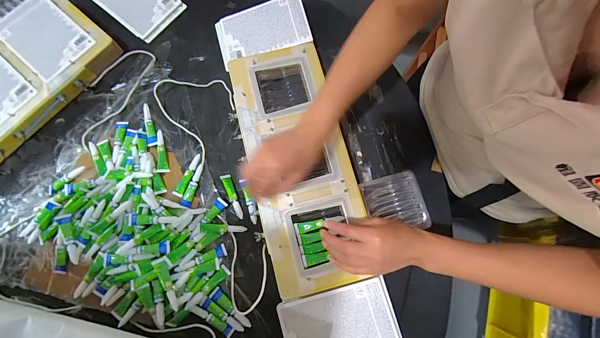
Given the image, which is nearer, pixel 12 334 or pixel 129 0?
pixel 12 334

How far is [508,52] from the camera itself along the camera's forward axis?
0.232 metres

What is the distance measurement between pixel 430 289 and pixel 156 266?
443mm

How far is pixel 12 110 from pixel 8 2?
277 mm

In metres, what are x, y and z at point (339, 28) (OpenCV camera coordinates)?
(0.085, -0.300, 0.573)

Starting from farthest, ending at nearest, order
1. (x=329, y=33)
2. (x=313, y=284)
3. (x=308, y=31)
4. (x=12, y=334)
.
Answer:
(x=329, y=33)
(x=308, y=31)
(x=313, y=284)
(x=12, y=334)

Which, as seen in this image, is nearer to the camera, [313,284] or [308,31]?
[313,284]

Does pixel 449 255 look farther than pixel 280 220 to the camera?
No

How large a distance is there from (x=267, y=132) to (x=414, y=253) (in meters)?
0.297

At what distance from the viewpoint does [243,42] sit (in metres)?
0.529

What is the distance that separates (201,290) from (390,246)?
11.98 inches

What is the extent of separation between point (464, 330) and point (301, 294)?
0.538 m

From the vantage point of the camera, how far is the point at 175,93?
516 millimetres

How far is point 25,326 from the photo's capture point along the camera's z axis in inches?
11.36

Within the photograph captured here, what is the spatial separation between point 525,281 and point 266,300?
35.3cm

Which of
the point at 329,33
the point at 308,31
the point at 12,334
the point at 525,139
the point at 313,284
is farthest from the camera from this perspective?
the point at 329,33

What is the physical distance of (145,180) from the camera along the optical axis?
0.455m

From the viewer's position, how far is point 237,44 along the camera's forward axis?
20.86 inches

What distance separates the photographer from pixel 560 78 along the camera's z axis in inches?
8.19

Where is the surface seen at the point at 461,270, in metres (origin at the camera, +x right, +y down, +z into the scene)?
(0.208, 0.130, 0.346)

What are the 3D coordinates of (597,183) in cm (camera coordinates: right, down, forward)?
(23.5, 1.1, 21.2)

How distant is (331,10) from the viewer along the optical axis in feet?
1.933

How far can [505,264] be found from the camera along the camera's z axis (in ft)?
1.072
